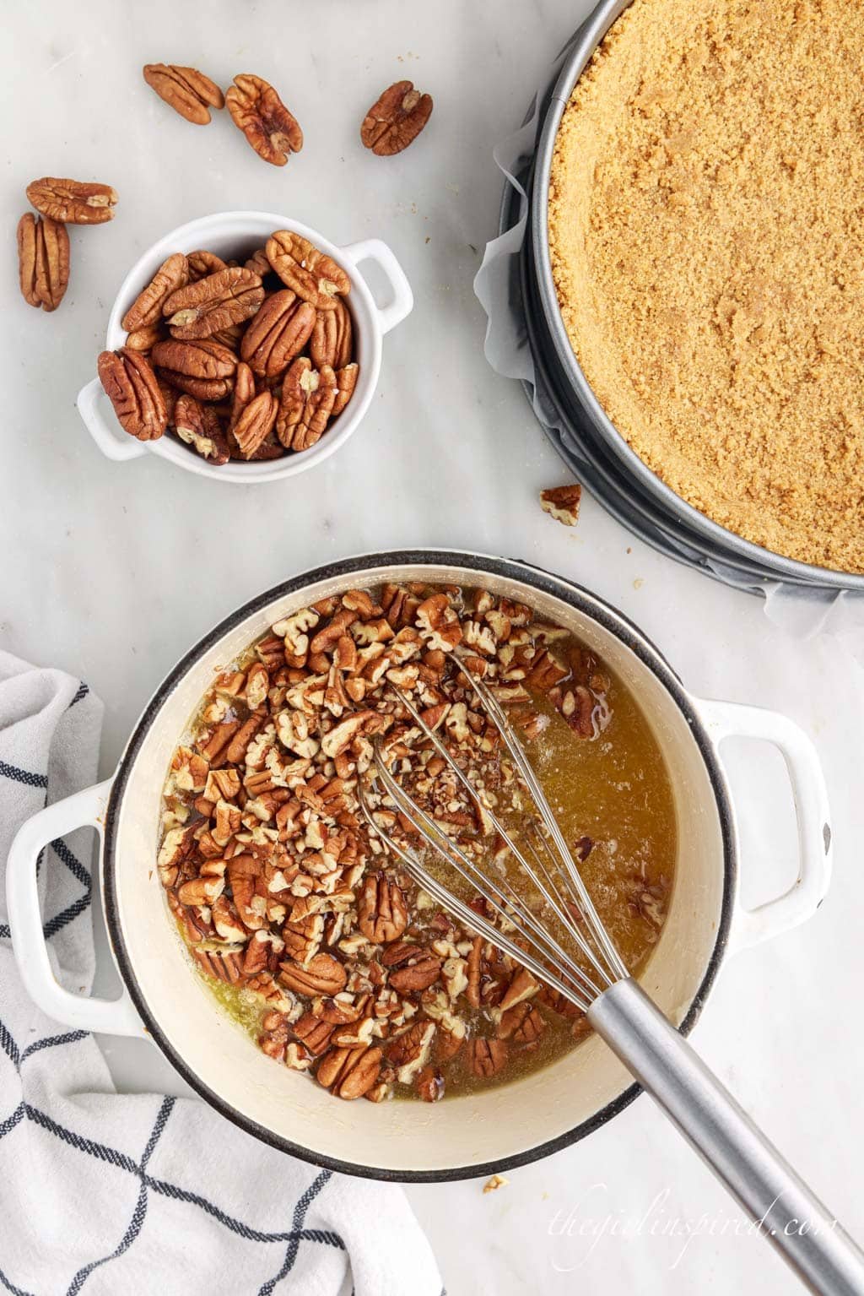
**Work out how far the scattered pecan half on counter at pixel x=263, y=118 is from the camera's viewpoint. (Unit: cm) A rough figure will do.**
Estimated at 52 cm.

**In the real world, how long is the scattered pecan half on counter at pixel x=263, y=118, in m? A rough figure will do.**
Looks like 0.03 m.

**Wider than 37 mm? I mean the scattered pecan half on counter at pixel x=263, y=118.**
No.

